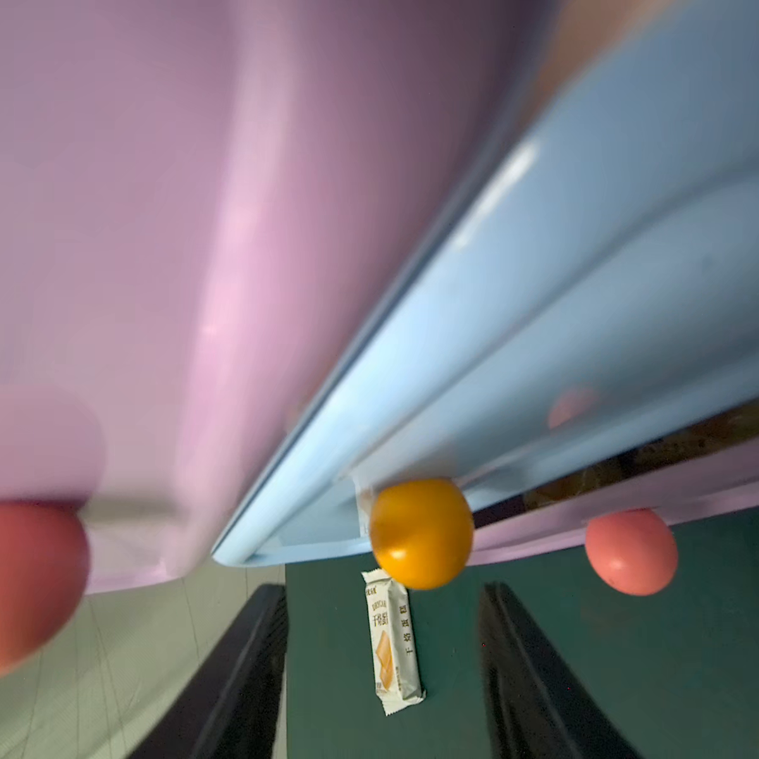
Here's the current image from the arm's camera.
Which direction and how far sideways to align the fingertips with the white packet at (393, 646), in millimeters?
Best guess: 20 mm to the right.
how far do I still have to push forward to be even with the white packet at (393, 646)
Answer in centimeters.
Close to 11.7 cm.
